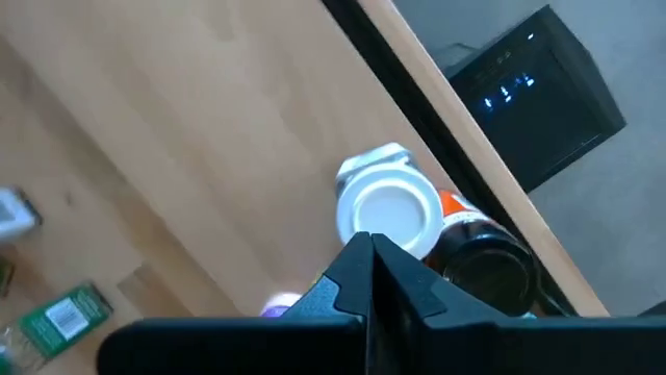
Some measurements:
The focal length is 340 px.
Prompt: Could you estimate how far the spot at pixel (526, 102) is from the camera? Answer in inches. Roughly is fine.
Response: I'd estimate 21 inches.

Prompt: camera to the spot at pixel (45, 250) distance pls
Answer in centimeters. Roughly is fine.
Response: Its depth is about 33 centimeters.

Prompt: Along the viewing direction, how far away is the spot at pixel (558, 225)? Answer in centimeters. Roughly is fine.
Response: The spot at pixel (558, 225) sits about 106 centimeters away.

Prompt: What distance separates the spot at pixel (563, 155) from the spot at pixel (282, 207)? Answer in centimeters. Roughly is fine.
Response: Looks like 51 centimeters.

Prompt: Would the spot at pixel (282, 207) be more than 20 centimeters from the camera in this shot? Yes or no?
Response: Yes.

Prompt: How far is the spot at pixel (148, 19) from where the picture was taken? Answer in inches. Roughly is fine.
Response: About 9 inches.

